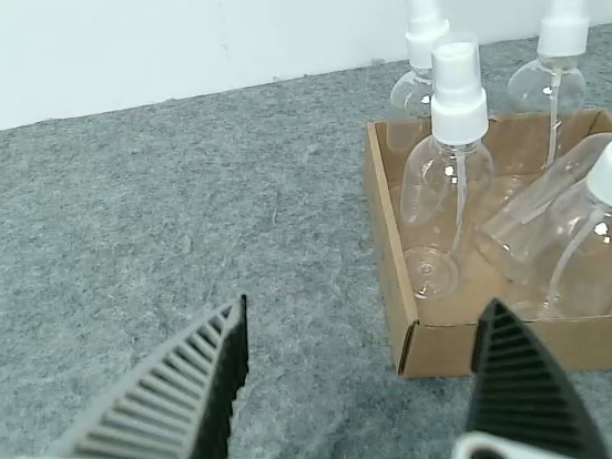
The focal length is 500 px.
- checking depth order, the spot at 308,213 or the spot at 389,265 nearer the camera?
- The spot at 389,265
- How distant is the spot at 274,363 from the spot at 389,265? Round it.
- 9 cm
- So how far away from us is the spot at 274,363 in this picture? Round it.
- 31 cm
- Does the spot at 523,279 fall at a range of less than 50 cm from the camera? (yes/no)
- Yes
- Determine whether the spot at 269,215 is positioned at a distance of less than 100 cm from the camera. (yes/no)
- Yes
